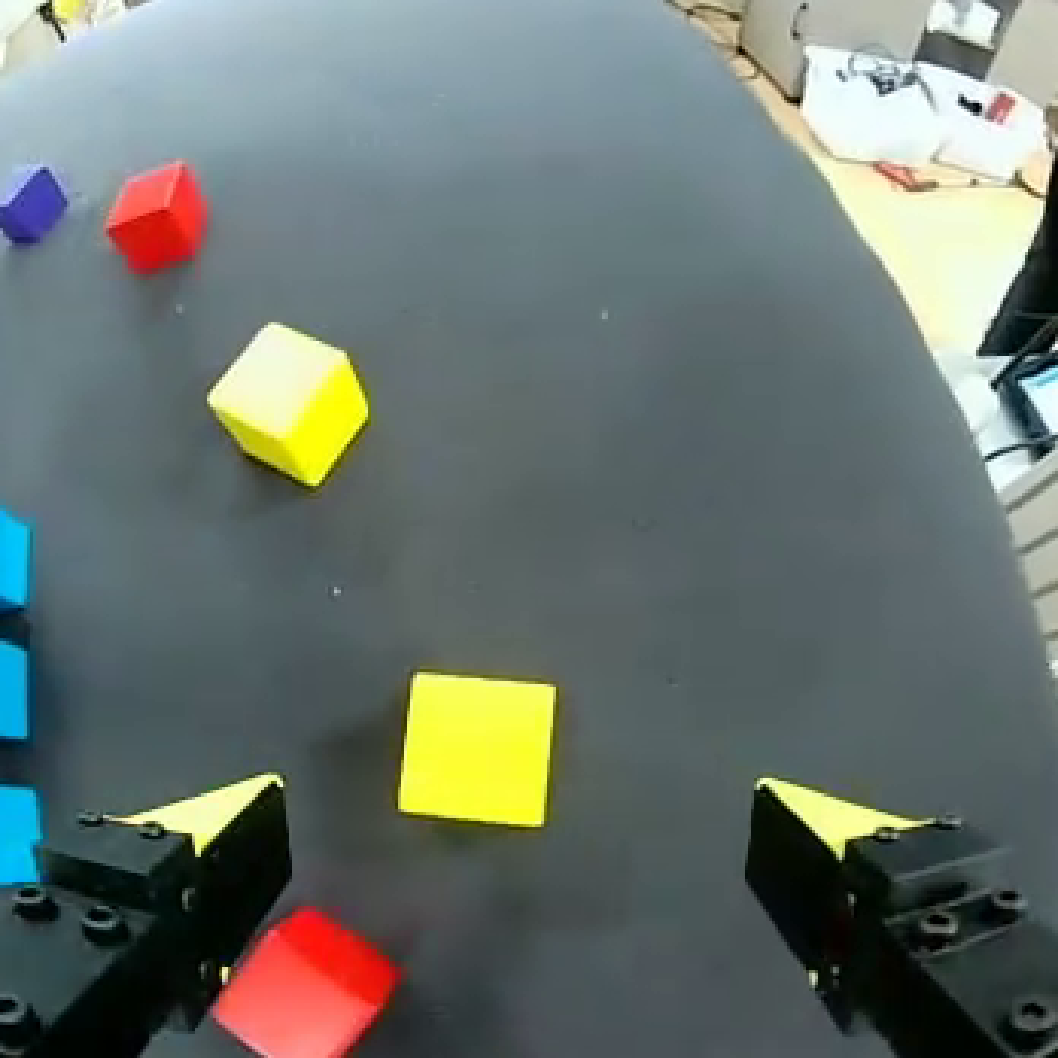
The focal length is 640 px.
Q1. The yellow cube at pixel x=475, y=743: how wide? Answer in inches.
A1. 1.2

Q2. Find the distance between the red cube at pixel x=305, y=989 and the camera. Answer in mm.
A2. 111

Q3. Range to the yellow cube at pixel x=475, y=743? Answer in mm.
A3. 127

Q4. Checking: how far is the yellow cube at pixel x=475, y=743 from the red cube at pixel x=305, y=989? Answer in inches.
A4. 2.8

